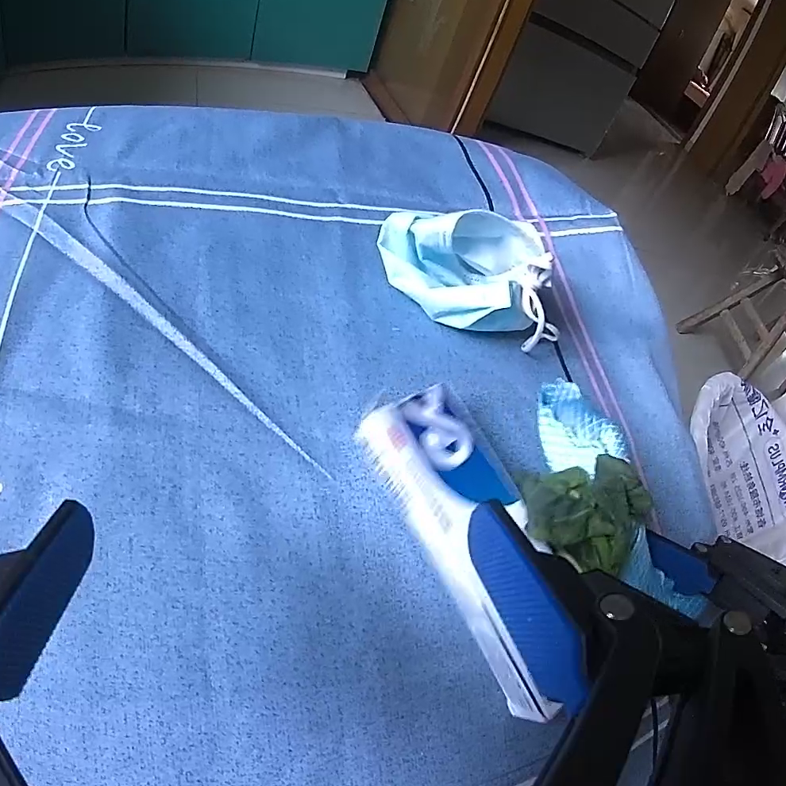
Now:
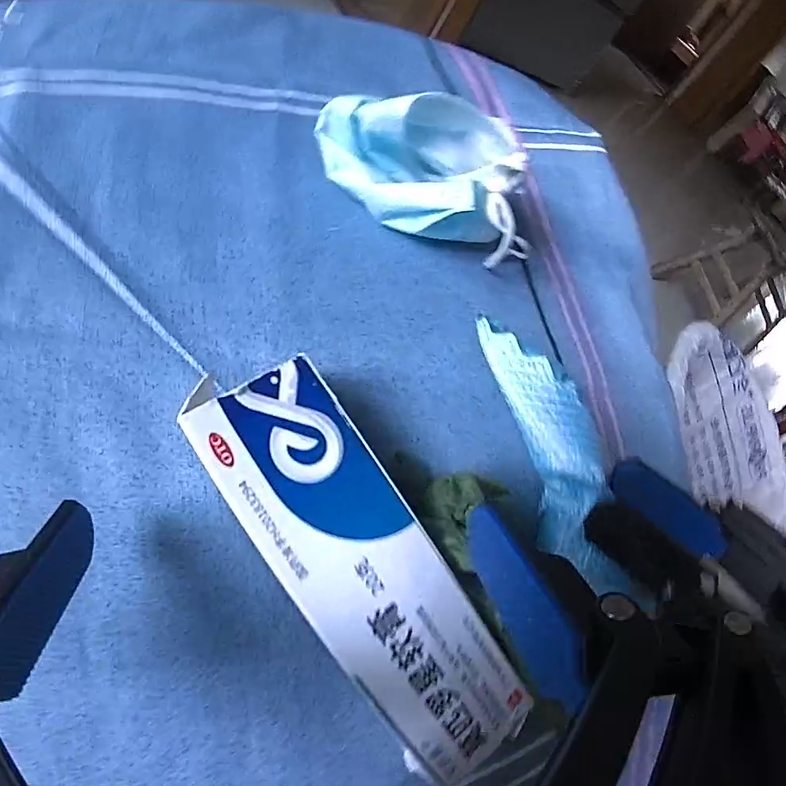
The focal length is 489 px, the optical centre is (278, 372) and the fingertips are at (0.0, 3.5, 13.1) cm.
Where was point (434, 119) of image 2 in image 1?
[475, 230]
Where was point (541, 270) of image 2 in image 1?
[571, 349]
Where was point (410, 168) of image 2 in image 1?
[457, 272]
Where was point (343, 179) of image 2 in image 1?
[402, 284]
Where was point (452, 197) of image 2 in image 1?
[492, 296]
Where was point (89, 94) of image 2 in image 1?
[177, 206]
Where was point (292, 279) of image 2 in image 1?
[367, 374]
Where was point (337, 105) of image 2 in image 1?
[393, 221]
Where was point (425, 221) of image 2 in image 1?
[471, 317]
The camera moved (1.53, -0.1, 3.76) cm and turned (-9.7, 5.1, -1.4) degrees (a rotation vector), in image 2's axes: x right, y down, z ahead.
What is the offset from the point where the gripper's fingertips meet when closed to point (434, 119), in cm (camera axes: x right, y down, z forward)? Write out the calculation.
In image 1: (475, 230)
Lens distortion: too large to triangulate
Estimated depth ≈ 16.4 cm
Right of the camera ≈ 6.1 cm
Down from the camera ≈ -9.8 cm
Offset = (right, down, depth) − fingertips = (6.1, -9.8, 16.4) − (0.0, 3.5, 13.1) = (6.1, -13.3, 3.3) cm
If I closed now, would that point be between the fingertips? no
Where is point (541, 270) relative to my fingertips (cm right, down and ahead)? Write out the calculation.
In image 1: (571, 349)
Lens distortion: too large to triangulate
Estimated depth ≈ 21.8 cm
Right of the camera ≈ 13.4 cm
Down from the camera ≈ -5.2 cm
Offset = (right, down, depth) − fingertips = (13.4, -5.2, 21.8) − (0.0, 3.5, 13.1) = (13.4, -8.7, 8.7) cm
If I closed now, would that point be between the fingertips? no
